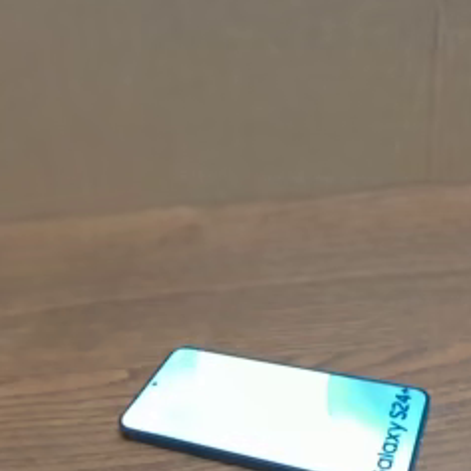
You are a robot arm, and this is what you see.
the depth at the phone at [322, 428]?
Options: 20.5 cm | 33.7 cm | 12.4 cm
Answer:
33.7 cm
Determine the length of the phone at [322, 428].
Options: 15.5 cm | 11.1 cm
Answer:
15.5 cm
